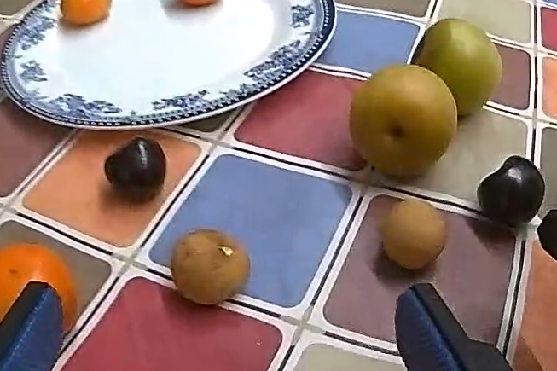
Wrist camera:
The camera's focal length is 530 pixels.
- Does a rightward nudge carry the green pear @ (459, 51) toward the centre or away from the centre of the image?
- away from the centre
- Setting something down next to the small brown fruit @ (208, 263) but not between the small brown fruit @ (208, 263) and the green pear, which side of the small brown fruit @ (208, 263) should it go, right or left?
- left
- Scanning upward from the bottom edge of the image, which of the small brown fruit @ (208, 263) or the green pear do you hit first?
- the small brown fruit
